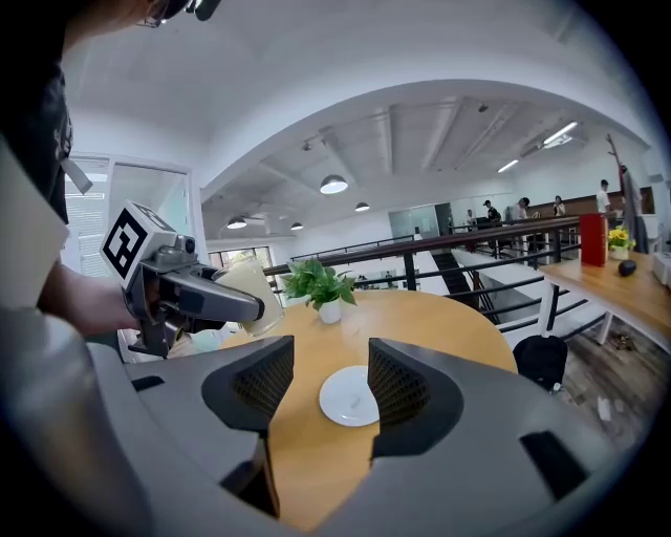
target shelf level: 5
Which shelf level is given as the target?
The target shelf level is 5.
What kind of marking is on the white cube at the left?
A black and white square marker pattern
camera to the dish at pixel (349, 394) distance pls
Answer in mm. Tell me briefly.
Approximately 273 mm.
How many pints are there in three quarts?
There are six pints in three quarts.
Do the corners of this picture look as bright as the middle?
No, the corners fade to black around the wide, curved fisheye view.
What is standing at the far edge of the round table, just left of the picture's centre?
It is a green leafy plant in a white pot.
